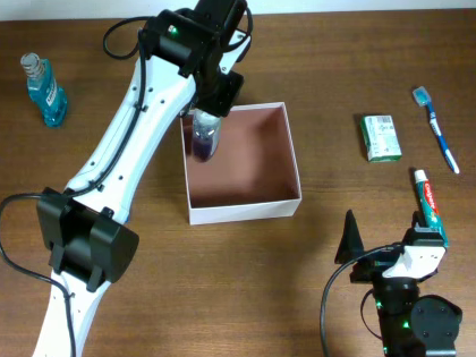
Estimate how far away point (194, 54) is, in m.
0.547
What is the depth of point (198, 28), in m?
0.556
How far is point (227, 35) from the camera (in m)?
0.642
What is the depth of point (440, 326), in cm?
59.7
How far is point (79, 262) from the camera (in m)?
0.577
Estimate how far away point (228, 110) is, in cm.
72.4
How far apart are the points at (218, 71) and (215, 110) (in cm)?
6.7
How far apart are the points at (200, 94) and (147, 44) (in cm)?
15.4
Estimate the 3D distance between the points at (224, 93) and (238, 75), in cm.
3.2
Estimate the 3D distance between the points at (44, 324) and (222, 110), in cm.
36.3
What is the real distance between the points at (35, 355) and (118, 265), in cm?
19.2
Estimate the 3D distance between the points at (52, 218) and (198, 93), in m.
0.268
